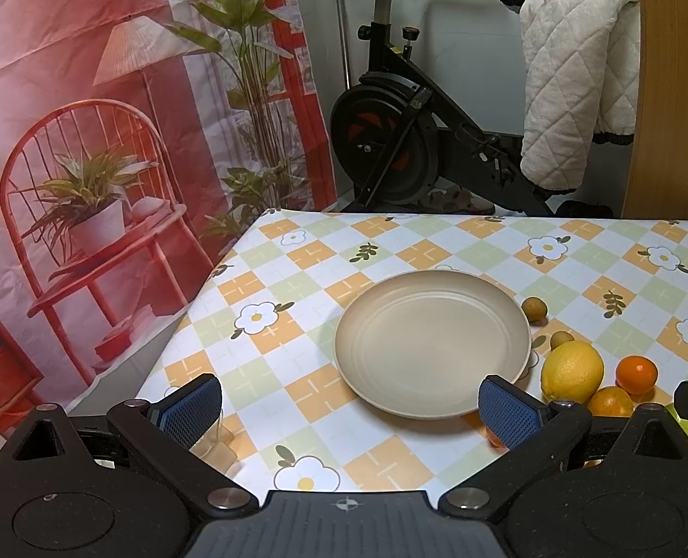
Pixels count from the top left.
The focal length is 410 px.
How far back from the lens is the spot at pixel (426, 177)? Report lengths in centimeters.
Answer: About 134.1 centimeters.
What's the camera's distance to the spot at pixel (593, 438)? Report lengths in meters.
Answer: About 0.080 meters.
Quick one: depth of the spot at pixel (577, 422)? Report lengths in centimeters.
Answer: About 8.4 centimeters.
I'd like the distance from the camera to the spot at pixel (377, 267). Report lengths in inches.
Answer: About 20.8 inches.
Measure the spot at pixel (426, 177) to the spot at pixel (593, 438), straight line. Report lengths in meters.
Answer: About 1.337 meters.
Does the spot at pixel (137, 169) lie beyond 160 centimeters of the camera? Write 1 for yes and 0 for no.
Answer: 0
